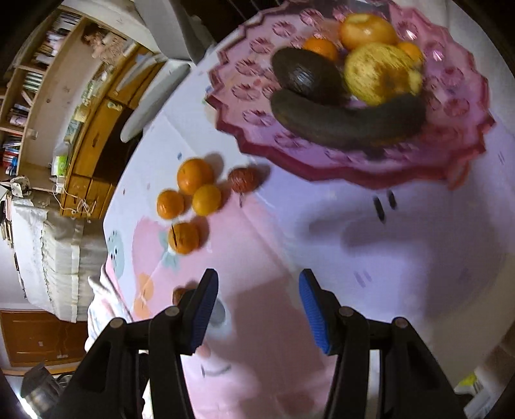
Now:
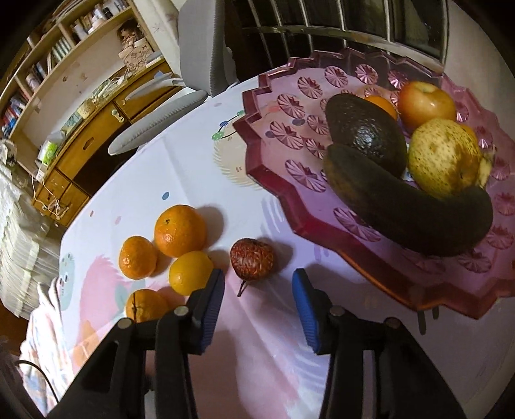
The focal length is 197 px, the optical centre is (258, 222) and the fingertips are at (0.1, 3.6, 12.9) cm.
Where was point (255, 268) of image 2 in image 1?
[242, 183]
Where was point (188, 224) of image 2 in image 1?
[198, 169]
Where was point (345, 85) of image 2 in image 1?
[293, 33]
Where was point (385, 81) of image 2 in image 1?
[330, 17]
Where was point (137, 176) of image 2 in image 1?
[153, 148]
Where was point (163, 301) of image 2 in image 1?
[193, 226]
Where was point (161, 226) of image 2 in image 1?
[180, 176]
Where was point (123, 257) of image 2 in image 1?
[159, 205]
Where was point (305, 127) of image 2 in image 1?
[261, 80]
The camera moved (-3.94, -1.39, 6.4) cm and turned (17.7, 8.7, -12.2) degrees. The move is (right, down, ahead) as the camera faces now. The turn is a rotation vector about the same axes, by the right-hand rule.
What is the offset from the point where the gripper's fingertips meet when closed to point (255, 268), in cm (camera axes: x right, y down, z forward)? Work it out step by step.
In image 1: (242, 183)
Lens distortion: small
Corrected for the turn = (242, 183) rotated by (-17.7, -8.7, 12.2) degrees = (214, 238)
Shift in x = 214 - 255 = -41 px
Pixels from centre = 214 - 258 = -44 px
Depth = (focal length * move right - pixels from centre * move ahead) / shift = (197 * (-3.94) - (-44) * 6.4) / (-41) = (-776.18 - (-281.6)) / (-41) = -494.58 / (-41) = 12.1 cm
Right of the camera = (x - centre x) * depth / focal length = (255 - 258) * 12.1 / 197 = -0.2 cm
Down from the camera = (y - centre y) * depth / focal length = (268 - 222) * 12.1 / 197 = 2.8 cm
From the fingertips = (right, down, depth) - fingertips = (-0.2, 2.8, 12.1) - (0.1, 3.6, 12.9) = (-0.3, -0.8, -0.8) cm
Would the fingertips close on that exact spot? yes
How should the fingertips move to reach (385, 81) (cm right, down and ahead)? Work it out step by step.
In image 1: (330, 17)
Lens distortion: large, but it mostly cancels out here
Corrected for the turn = (330, 17) rotated by (-17.7, -8.7, 12.2) degrees = (313, 132)
Shift in x = 313 - 385 = -72 px
Pixels from centre = 313 - 258 = 55 px
Depth = (focal length * move right - pixels from centre * move ahead) / shift = (197 * (-3.94) - 55 * 6.4) / (-72) = (-776.18 - 352) / (-72) = -1128.18 / (-72) = 15.7 cm
Right of the camera ~ 15.6 cm
Down from the camera ~ -17.3 cm
From the fingertips = (right, down, depth) - fingertips = (15.6, -17.3, 15.7) - (0.1, 3.6, 12.9) = (15.5, -20.9, 2.8) cm
Would the fingertips close on that exact spot? no
